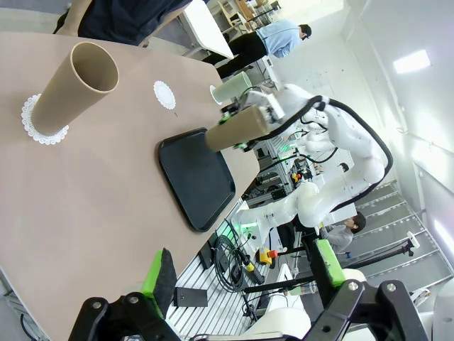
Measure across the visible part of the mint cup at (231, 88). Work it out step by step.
Physical span ≈ 7.6 cm
Edge pixels: (227, 80), (235, 96)
Span in pixels = sqrt((235 - 227)^2 + (96 - 80)^2) = 18 px
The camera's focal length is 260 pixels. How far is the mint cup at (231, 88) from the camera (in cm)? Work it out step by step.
Depth = focal length * physical span / span in pixels = 260 * 7.6 / 18 = 109.8 cm
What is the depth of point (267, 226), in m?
1.178
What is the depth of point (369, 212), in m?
4.507
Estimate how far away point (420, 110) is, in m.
2.872
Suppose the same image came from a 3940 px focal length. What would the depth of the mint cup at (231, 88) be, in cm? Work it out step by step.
Depth = focal length * physical span / span in pixels = 3940 * 7.6 / 18 = 1663.6 cm
